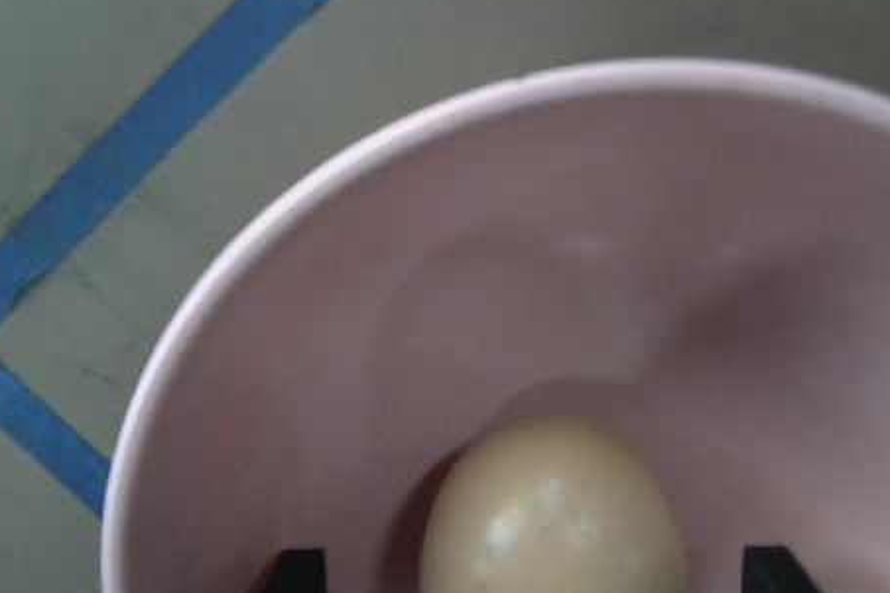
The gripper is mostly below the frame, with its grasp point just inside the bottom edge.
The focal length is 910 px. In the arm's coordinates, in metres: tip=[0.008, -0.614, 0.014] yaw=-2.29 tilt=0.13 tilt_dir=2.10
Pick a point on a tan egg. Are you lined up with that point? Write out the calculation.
Tan egg: pixel (554, 574)
Where the gripper would land: (530, 588)
Error right in the image ≈ 0.003 m
Error up in the image ≈ 0.018 m
Image right, in the arm's axes = (cos(yaw), sin(yaw)) = (cos(-2.29), sin(-2.29)) = (-0.659, -0.752)
Image up, in the arm's axes = (-sin(yaw), cos(yaw)) = (0.752, -0.659)
Move = error right · image right + error up · image up = 0.003 · (-0.659, -0.752) + 0.018 · (0.752, -0.659) = (0.012, -0.014) m
Target = tip + move = (0.008, -0.614) + (0.012, -0.014) = (0.020, -0.628) m
Length of the move = √(0.012² + (-0.014)²) = 0.018 m
Lined up (within 0.02 m)? 0.018 < 0.02, so yes
